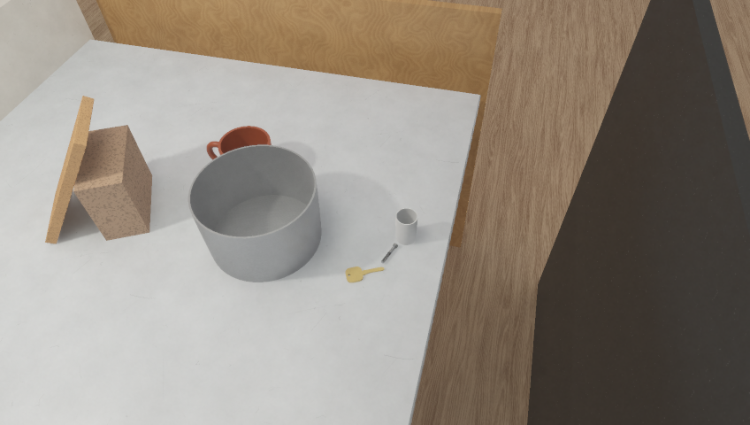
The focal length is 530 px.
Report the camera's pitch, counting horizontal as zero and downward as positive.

50 degrees

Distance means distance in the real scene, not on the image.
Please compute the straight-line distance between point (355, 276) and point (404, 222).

11.4 centimeters

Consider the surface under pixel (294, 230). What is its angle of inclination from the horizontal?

89 degrees

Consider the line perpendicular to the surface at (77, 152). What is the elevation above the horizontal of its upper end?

0 degrees

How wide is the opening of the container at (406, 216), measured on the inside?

3.0 centimeters

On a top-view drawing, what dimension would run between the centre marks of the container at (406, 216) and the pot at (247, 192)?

21.4 centimeters

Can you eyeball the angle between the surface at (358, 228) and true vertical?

90 degrees

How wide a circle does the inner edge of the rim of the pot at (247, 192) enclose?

17.1 centimeters

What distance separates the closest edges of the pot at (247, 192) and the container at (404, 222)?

11.1 centimeters

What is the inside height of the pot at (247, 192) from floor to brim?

10.5 centimeters

